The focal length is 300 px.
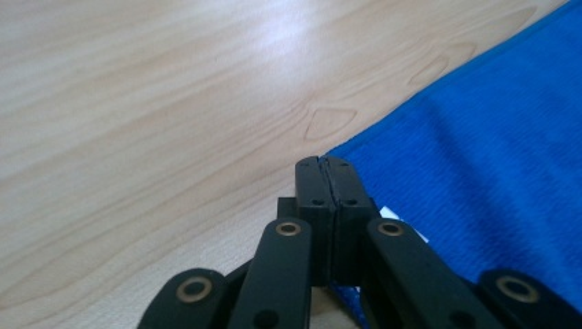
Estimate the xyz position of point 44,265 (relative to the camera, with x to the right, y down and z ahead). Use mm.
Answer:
(-85, 35, 102)

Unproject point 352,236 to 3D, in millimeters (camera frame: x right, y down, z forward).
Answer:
(17, 19, 79)

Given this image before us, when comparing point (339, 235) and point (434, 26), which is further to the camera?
point (434, 26)

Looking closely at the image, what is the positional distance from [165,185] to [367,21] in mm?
153

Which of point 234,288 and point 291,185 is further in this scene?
point 291,185

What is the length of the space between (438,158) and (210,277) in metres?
0.099

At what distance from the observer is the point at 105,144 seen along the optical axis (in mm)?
128

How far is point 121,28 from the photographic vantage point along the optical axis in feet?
0.549

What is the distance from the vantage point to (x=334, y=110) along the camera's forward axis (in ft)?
0.476

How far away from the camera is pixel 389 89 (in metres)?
0.155

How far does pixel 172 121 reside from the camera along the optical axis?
136 mm

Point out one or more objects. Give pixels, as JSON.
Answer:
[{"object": "small white label", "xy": [389, 214]}]

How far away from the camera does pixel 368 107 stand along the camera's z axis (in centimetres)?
14.8

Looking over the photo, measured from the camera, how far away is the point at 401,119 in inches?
5.68

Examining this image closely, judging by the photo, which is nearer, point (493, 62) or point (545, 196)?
point (545, 196)

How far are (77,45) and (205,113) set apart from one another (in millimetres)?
86

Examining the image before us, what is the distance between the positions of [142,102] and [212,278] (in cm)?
11.1

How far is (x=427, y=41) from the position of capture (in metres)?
0.178
